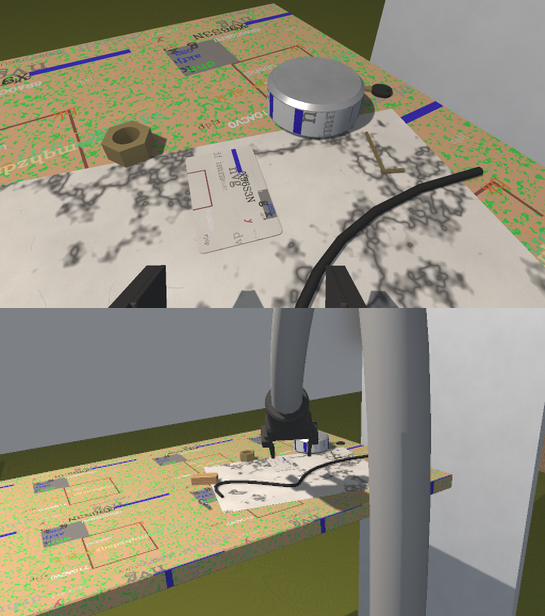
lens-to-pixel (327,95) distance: 0.263 metres
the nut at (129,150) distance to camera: 0.241 metres
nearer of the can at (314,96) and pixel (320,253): pixel (320,253)
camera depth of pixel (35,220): 0.213 metres
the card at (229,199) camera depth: 0.228 metres
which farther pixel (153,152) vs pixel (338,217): pixel (153,152)
